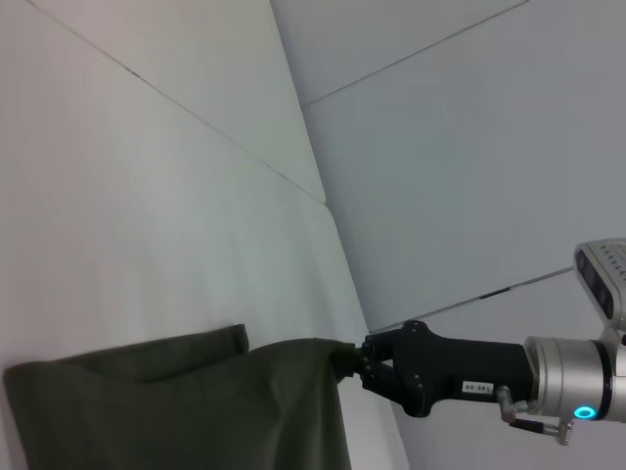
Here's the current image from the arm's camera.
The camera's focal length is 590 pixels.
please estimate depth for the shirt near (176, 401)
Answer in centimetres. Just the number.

36.5

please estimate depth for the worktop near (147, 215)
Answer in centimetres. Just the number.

42.0

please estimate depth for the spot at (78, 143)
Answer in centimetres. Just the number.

37.7

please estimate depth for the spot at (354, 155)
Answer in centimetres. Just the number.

92.3

